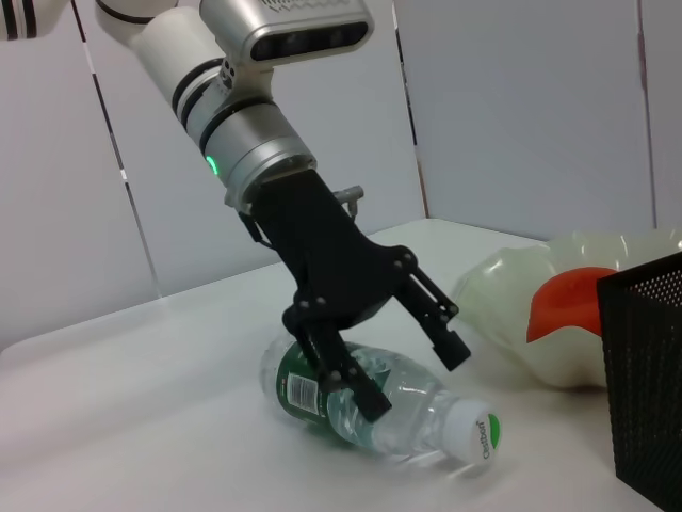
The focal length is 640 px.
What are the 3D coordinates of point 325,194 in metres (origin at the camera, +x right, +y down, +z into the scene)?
(-0.013, -0.035, 0.362)

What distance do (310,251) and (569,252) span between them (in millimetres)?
290

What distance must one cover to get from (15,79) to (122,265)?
0.248 m

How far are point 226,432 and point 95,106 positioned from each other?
0.491 m

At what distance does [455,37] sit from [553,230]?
0.262 meters

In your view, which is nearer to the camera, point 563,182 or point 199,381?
point 199,381

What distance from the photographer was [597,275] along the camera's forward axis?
445 mm

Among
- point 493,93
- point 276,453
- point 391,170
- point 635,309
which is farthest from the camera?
point 391,170

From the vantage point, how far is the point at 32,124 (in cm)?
76.2

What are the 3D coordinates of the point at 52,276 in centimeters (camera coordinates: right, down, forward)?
(-36.6, 2.4, 80.6)

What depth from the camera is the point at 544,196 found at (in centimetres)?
72.9

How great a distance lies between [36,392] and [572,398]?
0.478m

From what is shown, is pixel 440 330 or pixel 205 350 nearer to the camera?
pixel 440 330

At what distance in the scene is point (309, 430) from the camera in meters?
0.447

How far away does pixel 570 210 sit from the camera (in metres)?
0.698

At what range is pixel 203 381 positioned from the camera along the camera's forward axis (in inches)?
22.08

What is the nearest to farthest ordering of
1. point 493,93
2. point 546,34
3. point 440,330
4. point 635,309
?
point 635,309 < point 440,330 < point 546,34 < point 493,93

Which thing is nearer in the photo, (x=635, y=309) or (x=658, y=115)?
(x=635, y=309)

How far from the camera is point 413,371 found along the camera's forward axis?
1.252 feet

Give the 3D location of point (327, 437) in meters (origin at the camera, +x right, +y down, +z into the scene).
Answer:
(-0.014, 0.121, 0.434)

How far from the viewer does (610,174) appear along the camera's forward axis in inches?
24.97

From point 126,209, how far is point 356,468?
548mm

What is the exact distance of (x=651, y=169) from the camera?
0.591 meters
